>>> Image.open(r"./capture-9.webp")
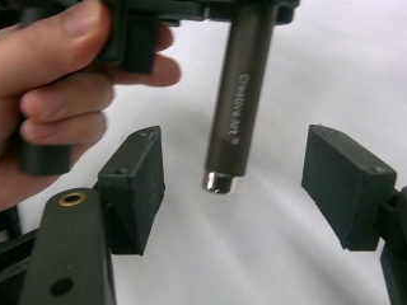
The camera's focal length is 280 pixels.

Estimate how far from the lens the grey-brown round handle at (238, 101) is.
125 millimetres
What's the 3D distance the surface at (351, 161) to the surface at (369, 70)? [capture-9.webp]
149 millimetres
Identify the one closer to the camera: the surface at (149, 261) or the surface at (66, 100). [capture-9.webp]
the surface at (66, 100)
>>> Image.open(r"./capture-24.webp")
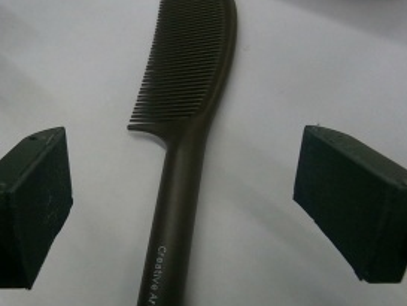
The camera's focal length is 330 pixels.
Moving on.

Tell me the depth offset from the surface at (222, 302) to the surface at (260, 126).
28 millimetres
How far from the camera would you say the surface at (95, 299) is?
148 millimetres
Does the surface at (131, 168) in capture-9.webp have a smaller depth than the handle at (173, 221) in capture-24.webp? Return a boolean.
true
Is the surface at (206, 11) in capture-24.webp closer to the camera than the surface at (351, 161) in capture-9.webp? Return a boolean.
false
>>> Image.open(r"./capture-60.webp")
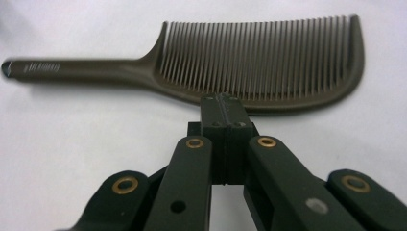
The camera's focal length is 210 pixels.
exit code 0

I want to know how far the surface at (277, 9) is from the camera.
119 millimetres
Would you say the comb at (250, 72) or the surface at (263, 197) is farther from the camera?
the comb at (250, 72)
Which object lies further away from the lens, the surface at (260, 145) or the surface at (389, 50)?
the surface at (389, 50)
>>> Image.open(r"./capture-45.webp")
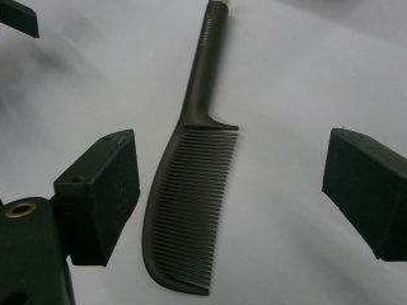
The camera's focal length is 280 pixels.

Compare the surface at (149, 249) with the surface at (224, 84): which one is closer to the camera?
the surface at (149, 249)
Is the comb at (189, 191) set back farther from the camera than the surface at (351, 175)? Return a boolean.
true
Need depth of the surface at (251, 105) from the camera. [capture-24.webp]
172 millimetres
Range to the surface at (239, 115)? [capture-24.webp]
171 millimetres
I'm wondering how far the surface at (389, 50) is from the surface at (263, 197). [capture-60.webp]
95 millimetres
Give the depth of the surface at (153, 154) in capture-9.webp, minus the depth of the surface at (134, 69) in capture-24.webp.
-102 millimetres
